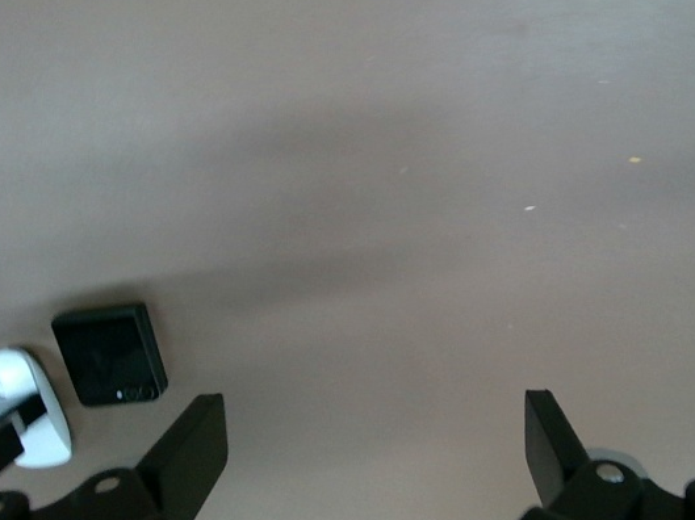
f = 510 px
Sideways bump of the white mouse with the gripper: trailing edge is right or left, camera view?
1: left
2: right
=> 2: right
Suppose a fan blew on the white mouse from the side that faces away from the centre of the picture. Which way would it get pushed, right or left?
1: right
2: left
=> 1: right
